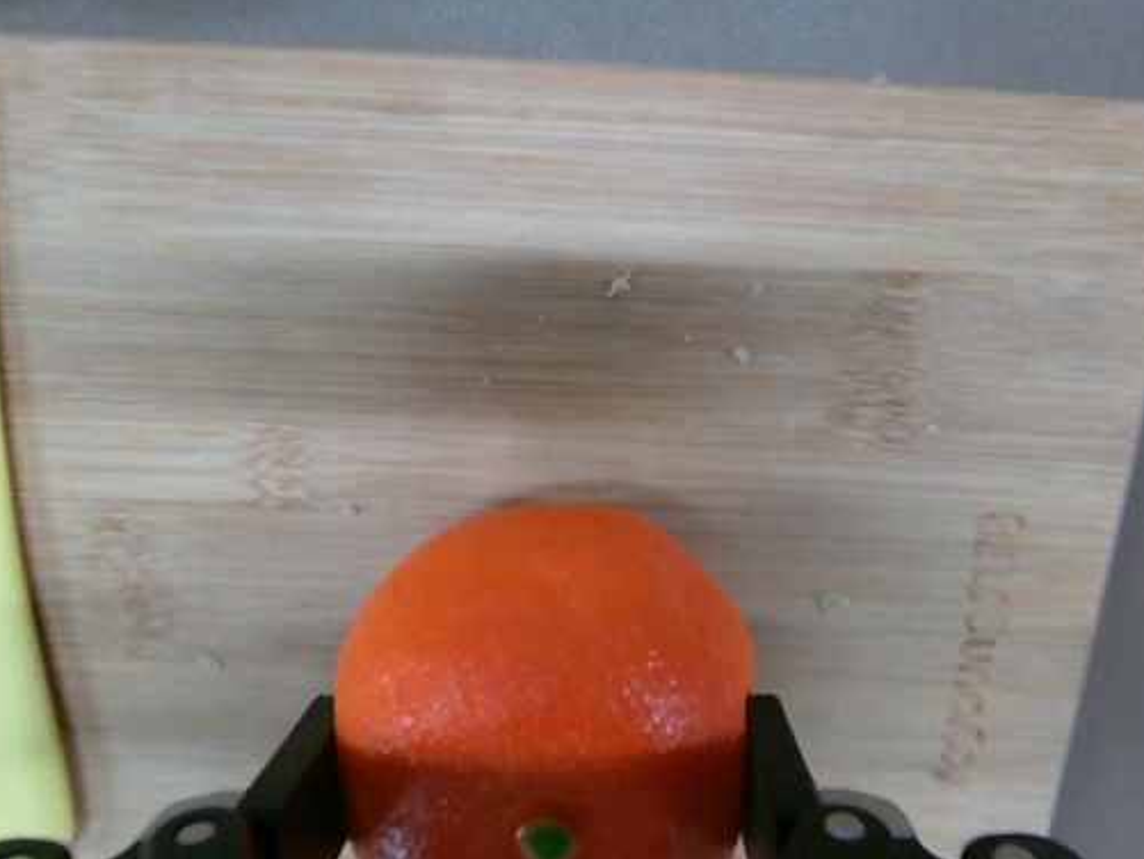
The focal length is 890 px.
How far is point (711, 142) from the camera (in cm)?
16.8
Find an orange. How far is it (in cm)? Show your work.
Position in the image: (544, 684)
Edge pixels: (336, 720), (743, 720)
Size in pixels = 743 - 336 = 407 px
True size ~ 6.3 cm
Distance from the camera = focal length * true size / size in pixels = 890 * 6.3 / 407 = 13.8 cm
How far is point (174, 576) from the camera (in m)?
0.189
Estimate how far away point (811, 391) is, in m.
0.180
